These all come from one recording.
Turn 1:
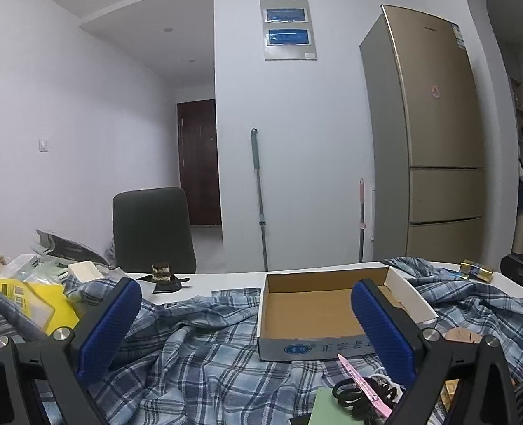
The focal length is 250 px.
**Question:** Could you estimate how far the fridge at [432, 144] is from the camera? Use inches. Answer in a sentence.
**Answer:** The estimated depth of the fridge at [432, 144] from the camera is 36.3 inches.

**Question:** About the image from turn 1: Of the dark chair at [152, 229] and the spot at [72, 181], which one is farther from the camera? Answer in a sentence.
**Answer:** As for the spot at [72, 181] and the dark chair at [152, 229], the farther away is the spot at [72, 181].

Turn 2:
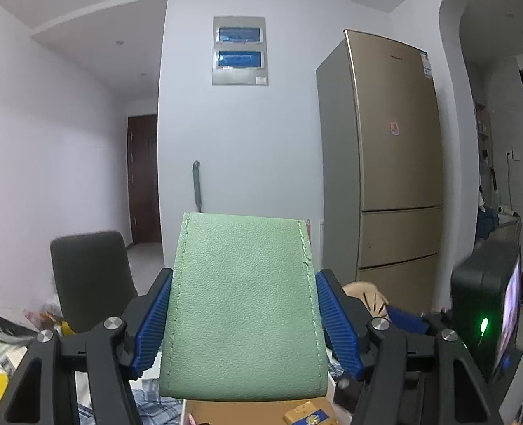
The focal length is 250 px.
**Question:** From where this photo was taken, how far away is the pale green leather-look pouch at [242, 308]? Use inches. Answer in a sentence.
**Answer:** The photo places the pale green leather-look pouch at [242, 308] at a depth of 4.1 inches.

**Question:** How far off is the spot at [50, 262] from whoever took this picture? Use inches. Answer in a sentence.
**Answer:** The depth of the spot at [50, 262] is 65.1 inches.

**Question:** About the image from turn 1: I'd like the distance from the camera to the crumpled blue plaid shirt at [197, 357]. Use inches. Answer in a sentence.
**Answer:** The crumpled blue plaid shirt at [197, 357] has a depth from the camera of 10.7 inches.

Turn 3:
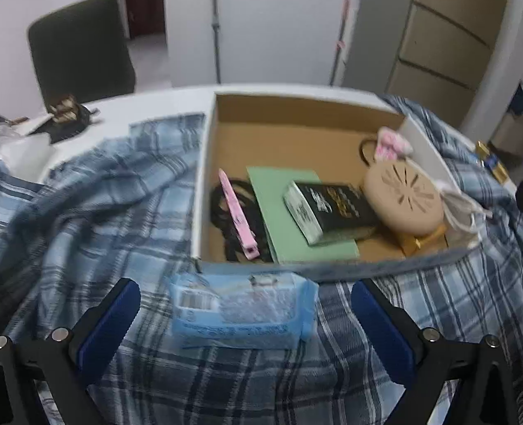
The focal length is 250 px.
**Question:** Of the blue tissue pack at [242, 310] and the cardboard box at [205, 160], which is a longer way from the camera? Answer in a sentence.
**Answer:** When the blue tissue pack at [242, 310] and the cardboard box at [205, 160] are compared by camera distance, the farther is the cardboard box.

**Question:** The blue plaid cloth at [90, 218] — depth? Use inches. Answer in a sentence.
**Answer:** From the lens, the blue plaid cloth at [90, 218] is about 6.6 inches away.

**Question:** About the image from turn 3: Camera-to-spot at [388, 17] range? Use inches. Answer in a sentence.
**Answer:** Relative to the camera, the spot at [388, 17] sits at a depth of 27.4 inches.

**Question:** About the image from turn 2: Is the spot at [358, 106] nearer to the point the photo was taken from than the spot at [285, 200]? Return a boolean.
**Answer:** true

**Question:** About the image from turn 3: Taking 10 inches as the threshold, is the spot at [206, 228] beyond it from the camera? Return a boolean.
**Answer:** false

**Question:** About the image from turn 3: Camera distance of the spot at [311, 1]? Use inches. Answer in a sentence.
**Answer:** The spot at [311, 1] lies at roughly 35.2 inches from the camera.

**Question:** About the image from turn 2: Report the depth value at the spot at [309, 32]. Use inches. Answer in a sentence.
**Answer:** Judging by eye, the spot at [309, 32] is 52.5 inches from the camera.

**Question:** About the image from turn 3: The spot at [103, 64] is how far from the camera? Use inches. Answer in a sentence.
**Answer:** The spot at [103, 64] is at a depth of 26.4 inches.

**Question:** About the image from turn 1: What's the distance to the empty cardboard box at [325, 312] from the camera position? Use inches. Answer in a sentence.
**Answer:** Measured from the camera, the empty cardboard box at [325, 312] is 14.7 inches away.

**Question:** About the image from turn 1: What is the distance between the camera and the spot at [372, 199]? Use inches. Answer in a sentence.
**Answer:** The estimated depth of the spot at [372, 199] from the camera is 58.1 inches.

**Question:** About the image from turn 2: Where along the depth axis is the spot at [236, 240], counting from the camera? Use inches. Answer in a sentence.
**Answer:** The distance from the camera to the spot at [236, 240] is 5.1 inches.

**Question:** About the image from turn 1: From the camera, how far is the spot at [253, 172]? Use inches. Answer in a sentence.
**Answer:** Seen from the camera, the spot at [253, 172] lies at a depth of 58.4 inches.

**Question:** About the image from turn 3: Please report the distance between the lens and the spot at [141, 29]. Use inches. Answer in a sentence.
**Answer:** From where the picture was taken, the spot at [141, 29] is about 106.2 inches away.

